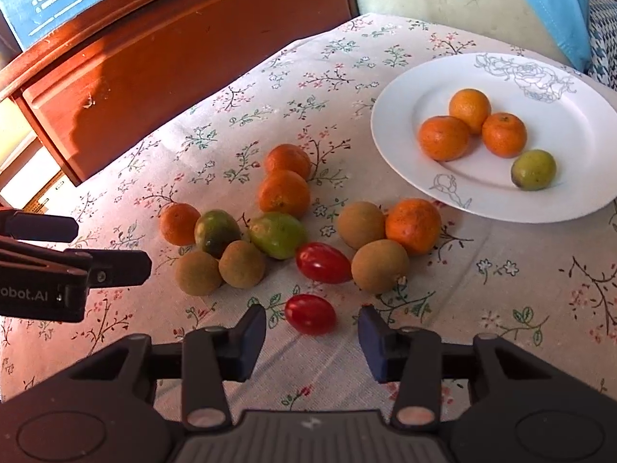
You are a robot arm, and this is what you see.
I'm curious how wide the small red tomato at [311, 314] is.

Probably around 2.5cm.

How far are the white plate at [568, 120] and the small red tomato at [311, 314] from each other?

Estimated: 24.1cm.

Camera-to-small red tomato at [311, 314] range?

16.6cm or so.

